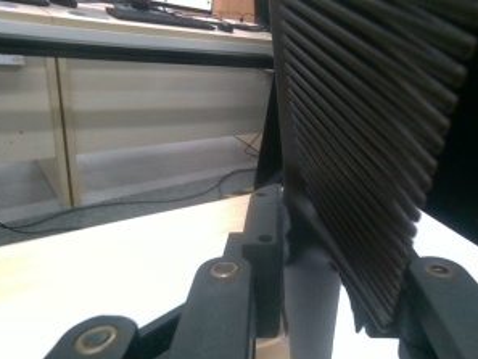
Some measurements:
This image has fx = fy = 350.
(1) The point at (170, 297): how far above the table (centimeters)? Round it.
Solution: Approximately 0 cm.
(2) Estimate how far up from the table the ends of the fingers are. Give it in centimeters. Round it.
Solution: Approximately 20 cm.
